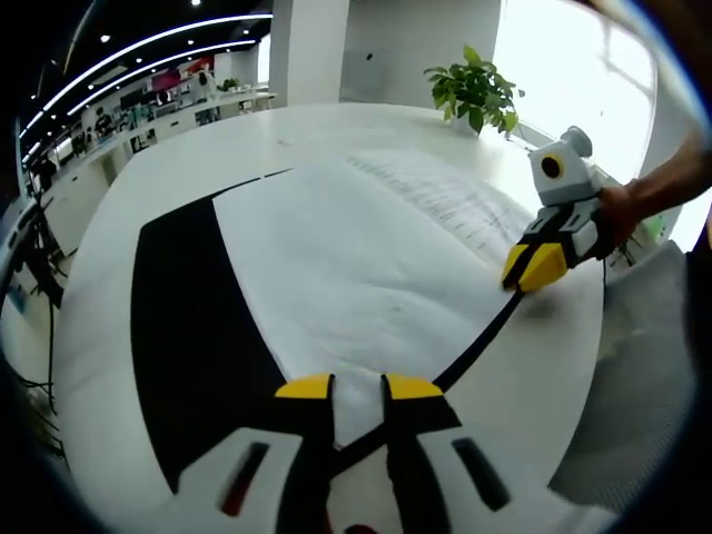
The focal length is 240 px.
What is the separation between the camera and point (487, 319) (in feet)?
0.50

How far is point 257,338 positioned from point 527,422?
19.2 cm

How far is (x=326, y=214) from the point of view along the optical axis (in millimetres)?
227

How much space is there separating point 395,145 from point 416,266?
363 mm

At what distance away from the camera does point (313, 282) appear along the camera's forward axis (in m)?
0.17

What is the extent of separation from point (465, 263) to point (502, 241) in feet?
0.23

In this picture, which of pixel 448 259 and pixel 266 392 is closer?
pixel 266 392

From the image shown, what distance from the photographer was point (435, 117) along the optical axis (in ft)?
3.09

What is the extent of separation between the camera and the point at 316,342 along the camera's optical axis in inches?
5.36

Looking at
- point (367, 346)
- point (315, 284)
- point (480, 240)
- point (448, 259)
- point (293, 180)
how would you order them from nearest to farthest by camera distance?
point (367, 346)
point (315, 284)
point (448, 259)
point (480, 240)
point (293, 180)

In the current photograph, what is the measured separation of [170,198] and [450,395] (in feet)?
1.30

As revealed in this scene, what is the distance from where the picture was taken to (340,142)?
41.8cm

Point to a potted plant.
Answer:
(474, 83)

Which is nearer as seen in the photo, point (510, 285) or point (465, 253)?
point (510, 285)

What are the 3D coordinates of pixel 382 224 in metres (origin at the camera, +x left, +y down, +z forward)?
(-0.023, -0.041, 0.220)

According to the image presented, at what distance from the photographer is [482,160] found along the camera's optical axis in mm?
470

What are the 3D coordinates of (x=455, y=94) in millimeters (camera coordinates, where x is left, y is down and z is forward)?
(-353, -629, 625)

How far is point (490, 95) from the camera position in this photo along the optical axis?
0.53 metres
